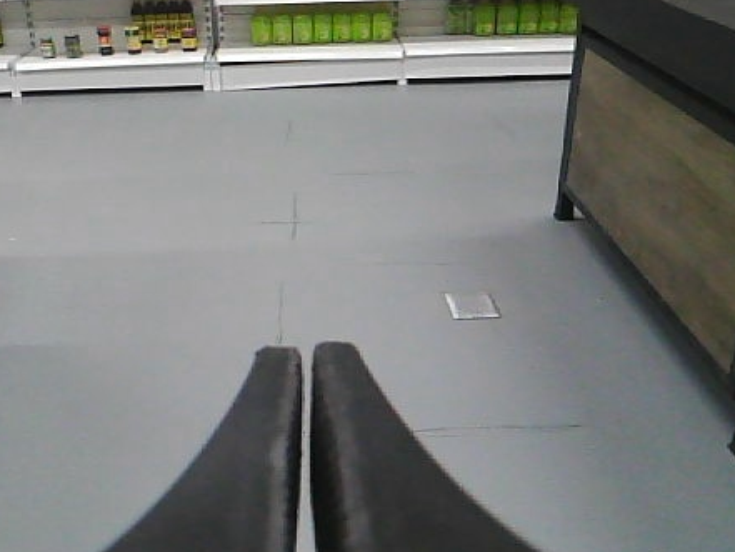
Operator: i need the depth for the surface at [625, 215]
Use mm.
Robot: I'd say 1997 millimeters.
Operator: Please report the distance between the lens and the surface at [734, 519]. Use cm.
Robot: It's 142 centimeters away.
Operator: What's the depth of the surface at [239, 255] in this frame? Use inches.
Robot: That's 89 inches.
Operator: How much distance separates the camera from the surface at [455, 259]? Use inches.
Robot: The camera is 88 inches from the surface at [455, 259].
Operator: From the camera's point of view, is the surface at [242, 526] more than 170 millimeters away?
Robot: No
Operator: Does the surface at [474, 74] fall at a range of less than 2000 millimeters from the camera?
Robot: No
